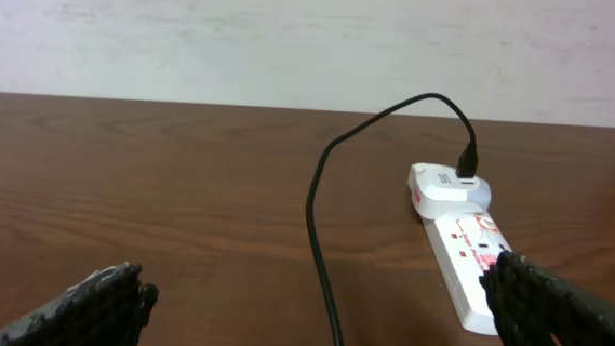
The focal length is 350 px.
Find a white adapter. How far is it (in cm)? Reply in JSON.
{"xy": [451, 199], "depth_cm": 34.9}
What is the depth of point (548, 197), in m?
0.419
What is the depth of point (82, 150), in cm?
46.9
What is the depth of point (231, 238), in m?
0.340
